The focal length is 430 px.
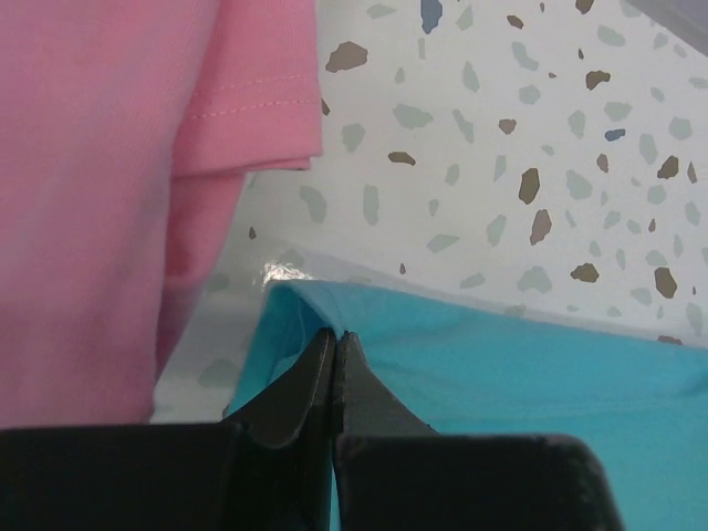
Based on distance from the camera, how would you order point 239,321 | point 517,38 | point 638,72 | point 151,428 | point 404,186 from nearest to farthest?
point 151,428, point 239,321, point 404,186, point 517,38, point 638,72

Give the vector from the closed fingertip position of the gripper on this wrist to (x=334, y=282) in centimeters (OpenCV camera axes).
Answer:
(-0.4, -1.8, 5.0)

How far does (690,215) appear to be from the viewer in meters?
0.27

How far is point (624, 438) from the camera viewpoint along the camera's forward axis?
244 millimetres

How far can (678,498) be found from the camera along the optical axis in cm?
25.4

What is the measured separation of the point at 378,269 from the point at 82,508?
17.8 centimetres

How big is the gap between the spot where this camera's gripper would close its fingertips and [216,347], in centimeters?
6.4

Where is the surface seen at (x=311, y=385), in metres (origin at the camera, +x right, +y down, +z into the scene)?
(-0.011, 0.026, 0.095)

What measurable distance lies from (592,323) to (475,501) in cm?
24.6

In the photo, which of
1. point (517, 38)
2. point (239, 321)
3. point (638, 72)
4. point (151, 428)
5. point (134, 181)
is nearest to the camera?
point (151, 428)

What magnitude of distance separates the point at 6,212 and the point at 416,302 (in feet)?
0.52

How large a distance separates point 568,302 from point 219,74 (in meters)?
0.21

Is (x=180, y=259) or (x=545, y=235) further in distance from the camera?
(x=545, y=235)

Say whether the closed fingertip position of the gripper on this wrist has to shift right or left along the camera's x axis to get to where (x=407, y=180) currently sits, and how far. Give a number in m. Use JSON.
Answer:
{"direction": "right", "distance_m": 0.031}

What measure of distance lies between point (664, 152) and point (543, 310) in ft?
0.43

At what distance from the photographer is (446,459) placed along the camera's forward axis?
3.2cm

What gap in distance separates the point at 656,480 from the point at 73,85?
32.7cm

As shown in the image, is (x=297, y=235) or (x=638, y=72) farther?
(x=638, y=72)

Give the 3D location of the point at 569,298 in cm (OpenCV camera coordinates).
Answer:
(11.5, 1.6, 23.8)

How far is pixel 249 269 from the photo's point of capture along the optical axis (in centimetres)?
18.8

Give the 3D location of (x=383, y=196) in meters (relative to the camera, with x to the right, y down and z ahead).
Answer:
(0.011, -0.035, 0.207)

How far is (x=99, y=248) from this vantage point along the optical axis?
0.267ft

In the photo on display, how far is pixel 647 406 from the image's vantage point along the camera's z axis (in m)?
0.25

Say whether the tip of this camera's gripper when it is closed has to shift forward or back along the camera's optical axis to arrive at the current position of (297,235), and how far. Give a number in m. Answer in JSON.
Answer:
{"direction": "forward", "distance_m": 0.046}

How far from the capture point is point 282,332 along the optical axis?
0.19 m

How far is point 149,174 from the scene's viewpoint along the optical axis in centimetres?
8.8

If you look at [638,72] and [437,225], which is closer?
[437,225]
